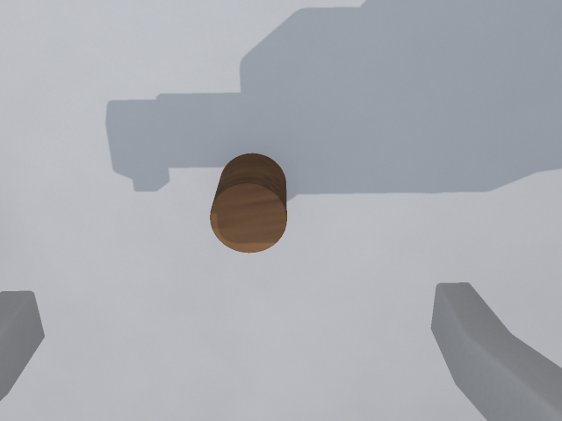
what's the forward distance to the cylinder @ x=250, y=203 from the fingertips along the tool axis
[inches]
1.4in.
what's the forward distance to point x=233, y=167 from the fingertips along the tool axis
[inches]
2.1in.
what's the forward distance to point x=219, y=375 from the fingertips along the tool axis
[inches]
2.5in.
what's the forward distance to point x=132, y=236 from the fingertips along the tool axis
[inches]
2.5in.
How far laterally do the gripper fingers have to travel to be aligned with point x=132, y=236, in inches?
Left by 1.6in.
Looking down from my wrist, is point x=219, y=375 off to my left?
Yes.
